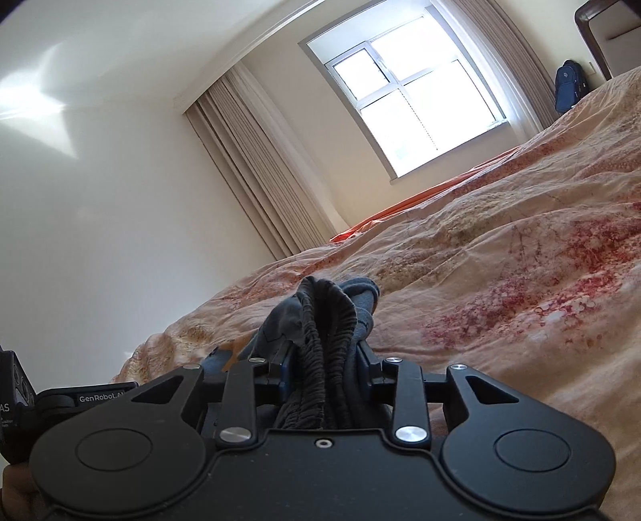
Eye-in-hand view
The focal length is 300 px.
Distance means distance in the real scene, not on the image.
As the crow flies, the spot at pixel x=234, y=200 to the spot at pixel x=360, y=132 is 135 cm.
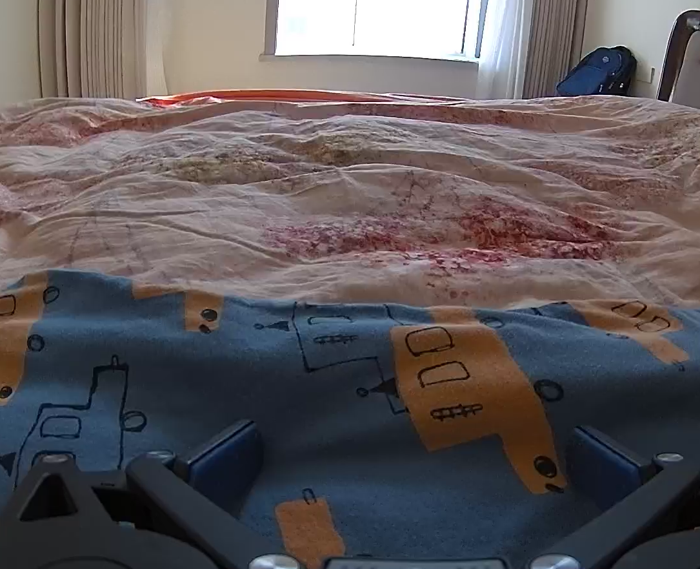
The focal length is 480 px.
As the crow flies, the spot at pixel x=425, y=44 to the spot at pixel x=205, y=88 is 158 cm.
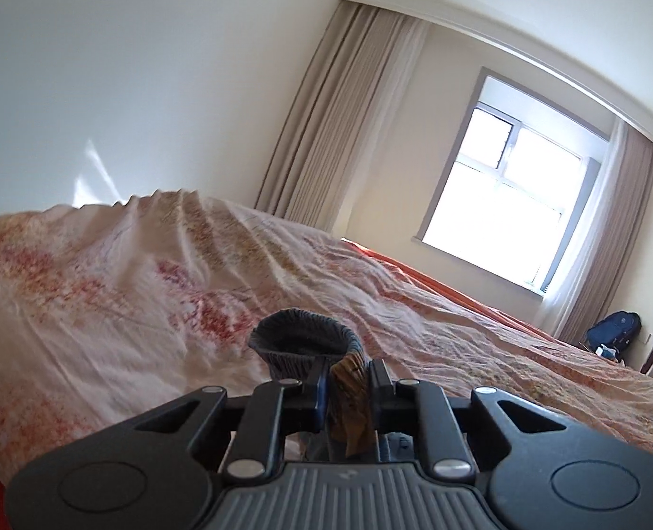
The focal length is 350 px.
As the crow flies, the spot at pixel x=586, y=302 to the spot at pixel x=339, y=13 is 325 cm.
